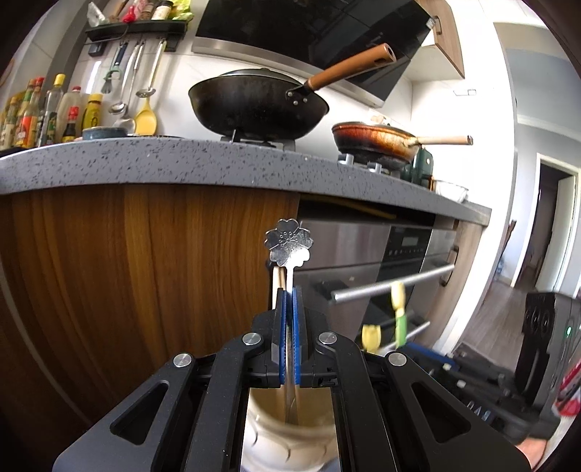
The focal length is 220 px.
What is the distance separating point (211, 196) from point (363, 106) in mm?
1026

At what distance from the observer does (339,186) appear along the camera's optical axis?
27.5 cm

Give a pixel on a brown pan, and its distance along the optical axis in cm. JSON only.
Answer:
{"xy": [374, 139], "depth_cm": 58.2}

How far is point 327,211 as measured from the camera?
1.191 ft

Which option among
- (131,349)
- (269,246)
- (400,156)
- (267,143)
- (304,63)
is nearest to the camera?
(269,246)

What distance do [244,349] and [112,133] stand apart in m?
0.520

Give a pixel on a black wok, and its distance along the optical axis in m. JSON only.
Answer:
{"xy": [258, 105], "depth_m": 0.374}

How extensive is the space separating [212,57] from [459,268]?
1293mm

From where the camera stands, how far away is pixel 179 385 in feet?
0.175

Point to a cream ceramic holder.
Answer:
(291, 432)

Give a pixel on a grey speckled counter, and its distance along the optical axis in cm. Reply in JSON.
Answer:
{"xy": [182, 163], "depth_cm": 18.4}

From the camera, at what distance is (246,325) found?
31.5 centimetres

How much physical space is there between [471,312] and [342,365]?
122.2 centimetres

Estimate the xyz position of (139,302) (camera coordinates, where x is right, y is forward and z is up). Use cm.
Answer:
(-19.1, 22.8, -7.9)

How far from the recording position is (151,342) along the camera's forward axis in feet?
0.821

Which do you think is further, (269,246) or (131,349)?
(131,349)

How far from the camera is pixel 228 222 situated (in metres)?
0.255

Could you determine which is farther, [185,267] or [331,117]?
[331,117]

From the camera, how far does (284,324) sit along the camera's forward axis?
9.1 centimetres

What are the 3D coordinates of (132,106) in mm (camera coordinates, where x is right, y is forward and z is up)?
(-523, 501, 442)

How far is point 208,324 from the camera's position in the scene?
0.285 meters
